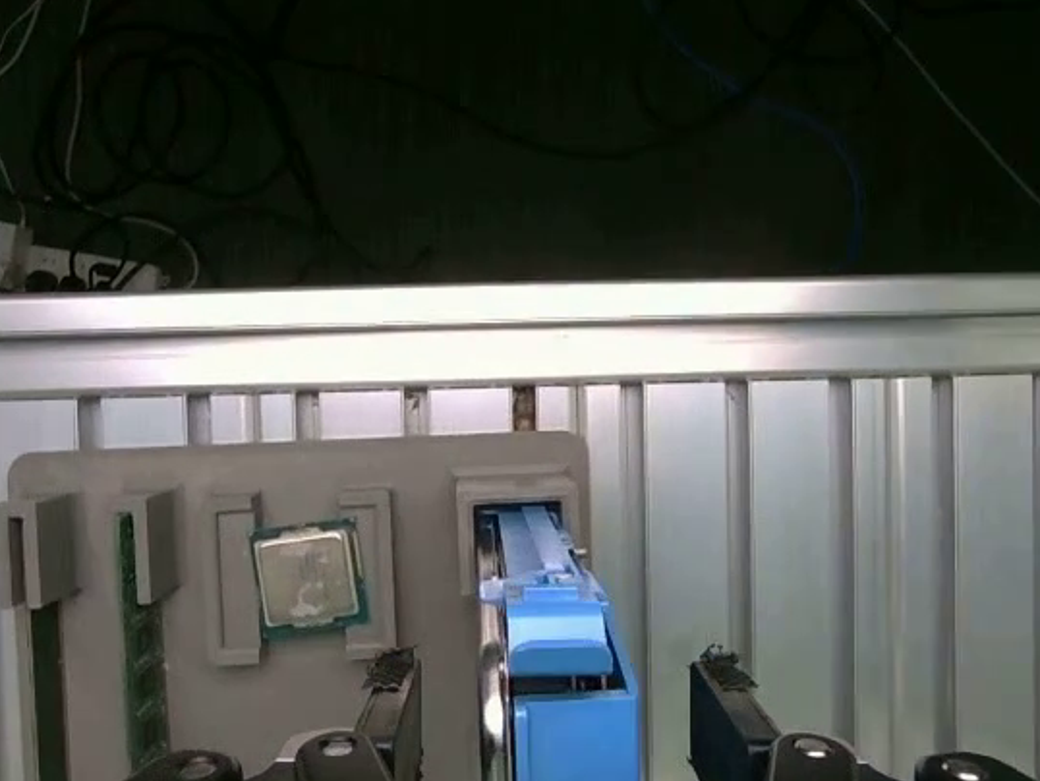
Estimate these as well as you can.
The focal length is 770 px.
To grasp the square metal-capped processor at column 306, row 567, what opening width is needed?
0.035 m
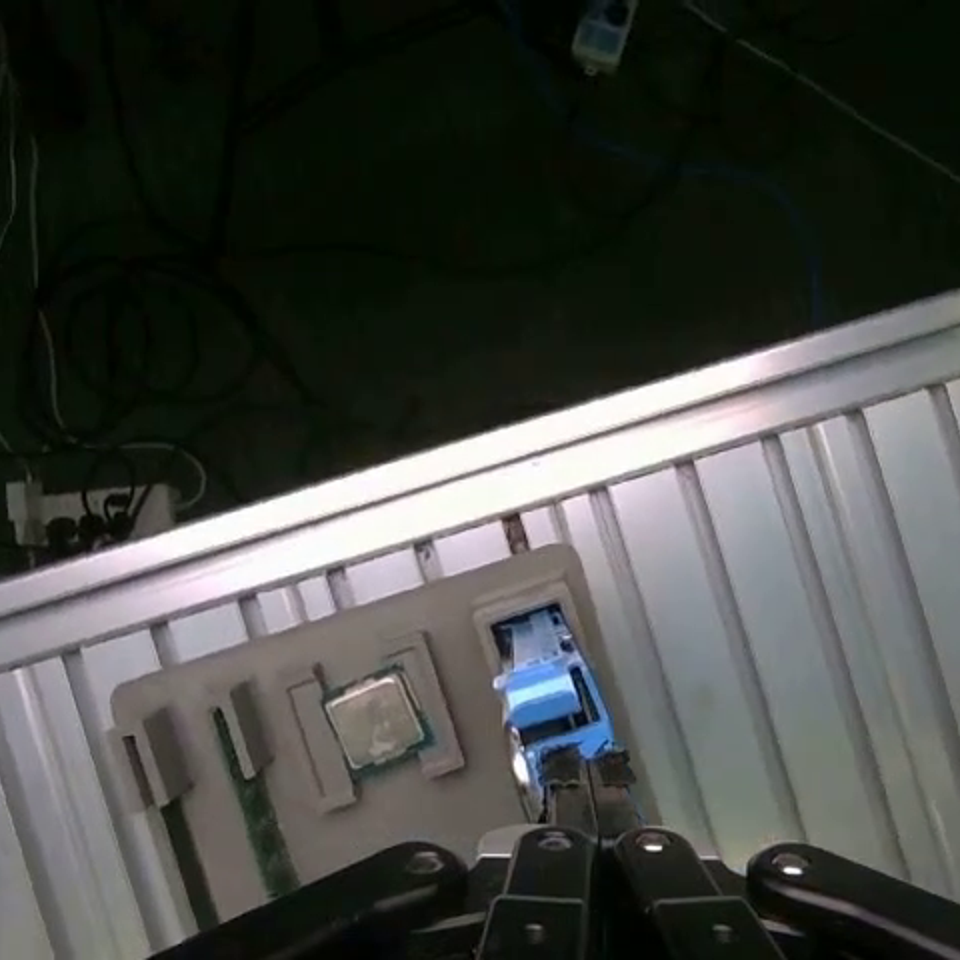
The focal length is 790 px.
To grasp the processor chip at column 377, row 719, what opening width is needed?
0.034 m
